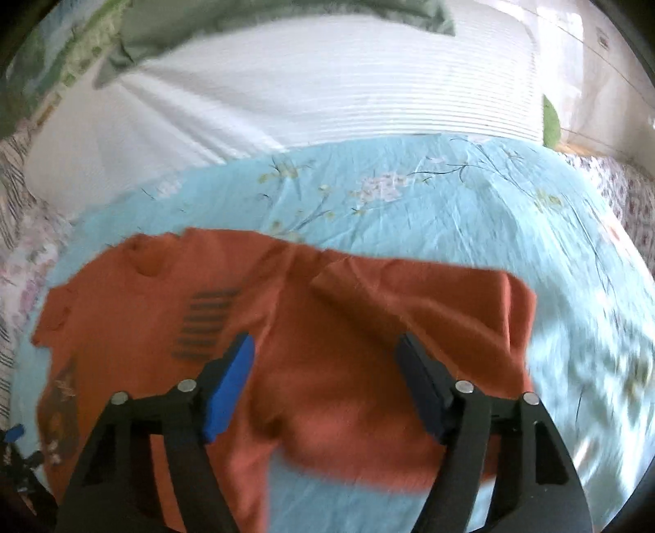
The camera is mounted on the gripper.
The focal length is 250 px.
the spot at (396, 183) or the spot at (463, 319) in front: The spot at (463, 319).
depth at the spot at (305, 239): 0.254 m.
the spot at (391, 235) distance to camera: 0.233 m.
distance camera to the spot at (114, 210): 0.415 m.
